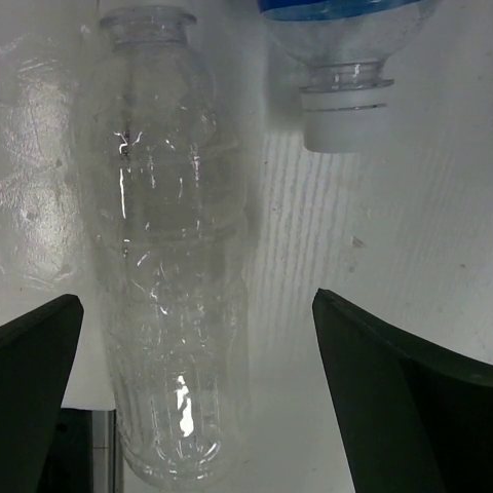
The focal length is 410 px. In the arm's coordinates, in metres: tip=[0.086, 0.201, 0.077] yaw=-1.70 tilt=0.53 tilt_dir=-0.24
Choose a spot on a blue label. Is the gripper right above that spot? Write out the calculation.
Blue label: at (296, 14)
Spot straight below the gripper: (193, 253)
Offset right in the image ≈ 0.037 m
Offset up in the image ≈ 0.098 m
Image right, in the arm's axes = (cos(yaw), sin(yaw)) = (cos(-1.70), sin(-1.70)) = (-0.129, -0.992)
Image up, in the arm's axes = (-sin(yaw), cos(yaw)) = (0.992, -0.129)
Move = offset right × image right + offset up × image up = 0.037 × (-0.129, -0.992) + 0.098 × (0.992, -0.129) = (0.092, -0.049) m
New position = tip + move = (0.086, 0.201) + (0.092, -0.049) = (0.178, 0.152) m
Distance to move = √(0.092² + (-0.049)²) = 0.104 m
Lined up (within 0.02 m)? 0.104 ≥ 0.02, so no
